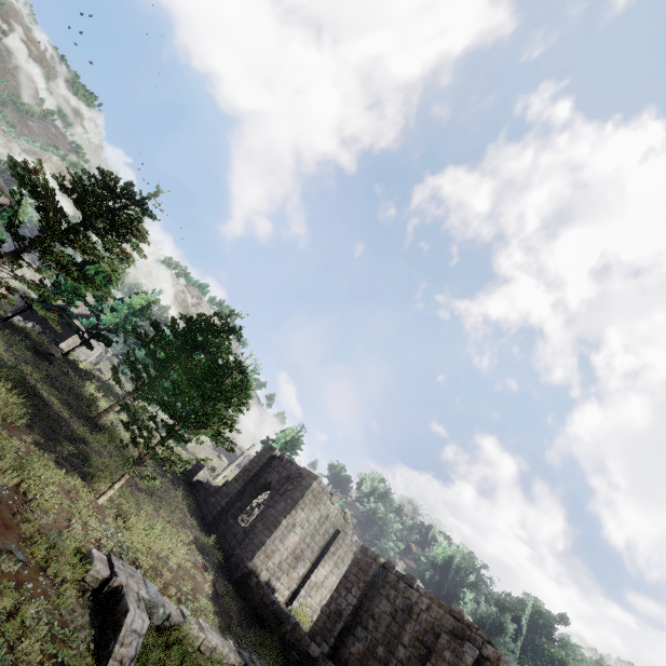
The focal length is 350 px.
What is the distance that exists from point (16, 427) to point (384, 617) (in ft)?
53.8

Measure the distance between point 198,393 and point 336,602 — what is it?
37.4 ft

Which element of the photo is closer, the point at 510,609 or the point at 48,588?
the point at 48,588

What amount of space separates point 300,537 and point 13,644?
16760mm

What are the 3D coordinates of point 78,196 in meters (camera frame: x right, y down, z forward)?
(-11.45, -6.08, 15.75)

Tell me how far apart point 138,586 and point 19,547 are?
3316 millimetres

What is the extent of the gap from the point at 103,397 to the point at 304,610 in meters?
24.5

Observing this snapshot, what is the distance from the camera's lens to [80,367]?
35.4 meters

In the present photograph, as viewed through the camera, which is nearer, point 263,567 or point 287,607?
point 263,567

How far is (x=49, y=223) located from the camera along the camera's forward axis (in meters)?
14.0

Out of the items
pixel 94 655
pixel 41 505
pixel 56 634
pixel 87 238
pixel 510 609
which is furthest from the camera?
pixel 510 609

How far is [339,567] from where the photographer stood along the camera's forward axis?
24.0m

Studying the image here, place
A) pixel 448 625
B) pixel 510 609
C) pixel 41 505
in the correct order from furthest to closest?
pixel 510 609
pixel 448 625
pixel 41 505

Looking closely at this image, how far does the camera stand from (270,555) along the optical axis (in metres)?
19.3

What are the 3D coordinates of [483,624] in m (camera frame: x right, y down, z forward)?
(15.31, 29.81, 34.75)

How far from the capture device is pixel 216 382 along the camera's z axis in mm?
14511

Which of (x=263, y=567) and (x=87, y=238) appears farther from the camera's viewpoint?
(x=263, y=567)

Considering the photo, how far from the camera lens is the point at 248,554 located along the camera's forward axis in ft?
62.0

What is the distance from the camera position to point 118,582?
364 inches

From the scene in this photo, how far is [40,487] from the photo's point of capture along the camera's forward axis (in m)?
9.85

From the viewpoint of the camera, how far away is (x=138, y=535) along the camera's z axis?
13.5 metres

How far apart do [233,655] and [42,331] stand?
36.0 metres

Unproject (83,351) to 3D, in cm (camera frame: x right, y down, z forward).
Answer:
(-3873, 296, 5418)
